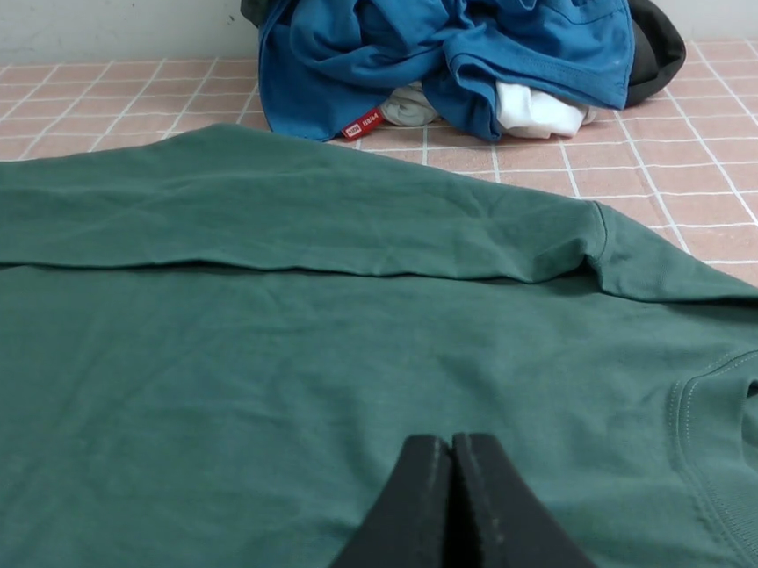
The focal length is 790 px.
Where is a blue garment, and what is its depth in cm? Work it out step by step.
Position in the image: (457, 23)
Edges: (260, 48), (633, 48)
Size in the image = 633 - 260 = 373 px
True size ≈ 27.0 cm
Distance = focal length * true size / size in the image = 790 * 27.0 / 373 = 57.2 cm
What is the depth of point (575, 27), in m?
0.562
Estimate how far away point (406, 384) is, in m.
0.357
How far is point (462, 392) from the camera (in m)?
0.351
